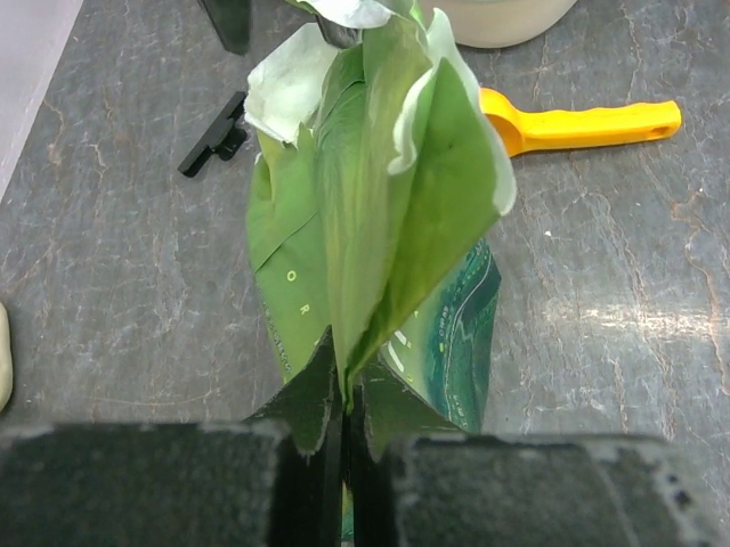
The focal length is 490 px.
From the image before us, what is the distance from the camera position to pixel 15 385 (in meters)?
0.459

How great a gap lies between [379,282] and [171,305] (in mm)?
377

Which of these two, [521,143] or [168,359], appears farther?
[168,359]

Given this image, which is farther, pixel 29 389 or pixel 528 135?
pixel 29 389

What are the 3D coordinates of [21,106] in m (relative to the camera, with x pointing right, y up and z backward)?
(-0.408, 0.198, -0.571)

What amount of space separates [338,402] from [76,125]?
1.944 feet

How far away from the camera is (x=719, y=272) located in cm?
33.6

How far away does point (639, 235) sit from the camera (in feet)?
1.173

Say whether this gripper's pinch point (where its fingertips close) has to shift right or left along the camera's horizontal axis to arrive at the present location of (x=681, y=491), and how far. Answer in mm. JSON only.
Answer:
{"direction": "right", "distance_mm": 25}

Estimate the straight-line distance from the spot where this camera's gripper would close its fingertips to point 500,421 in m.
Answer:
0.232

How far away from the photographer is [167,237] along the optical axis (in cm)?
46.7

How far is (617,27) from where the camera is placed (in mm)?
414

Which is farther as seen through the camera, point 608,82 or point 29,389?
point 29,389

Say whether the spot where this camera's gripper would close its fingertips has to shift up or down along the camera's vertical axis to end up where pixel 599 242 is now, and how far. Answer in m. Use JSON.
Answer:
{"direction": "up", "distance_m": 0.042}

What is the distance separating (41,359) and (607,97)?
0.555 metres

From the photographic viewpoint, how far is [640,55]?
15.77 inches

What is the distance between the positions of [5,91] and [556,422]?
26.13 inches

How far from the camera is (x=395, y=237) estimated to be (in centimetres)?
11.1

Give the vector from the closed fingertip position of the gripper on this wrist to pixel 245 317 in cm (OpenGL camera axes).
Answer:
(-9.7, -1.9, -27.0)

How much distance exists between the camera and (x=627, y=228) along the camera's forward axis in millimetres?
361

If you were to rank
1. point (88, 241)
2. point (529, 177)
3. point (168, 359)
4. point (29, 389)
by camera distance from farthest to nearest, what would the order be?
1. point (88, 241)
2. point (29, 389)
3. point (168, 359)
4. point (529, 177)

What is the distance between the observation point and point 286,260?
0.591 feet

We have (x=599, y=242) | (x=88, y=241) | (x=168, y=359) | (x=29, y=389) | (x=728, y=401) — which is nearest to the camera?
(x=728, y=401)

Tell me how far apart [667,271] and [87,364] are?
0.485 m

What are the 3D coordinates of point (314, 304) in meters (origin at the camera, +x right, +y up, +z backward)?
(-0.017, -0.010, -0.165)

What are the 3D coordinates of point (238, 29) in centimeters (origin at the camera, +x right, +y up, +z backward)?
(-6.2, 12.0, -24.0)

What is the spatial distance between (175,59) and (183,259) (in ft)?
0.807
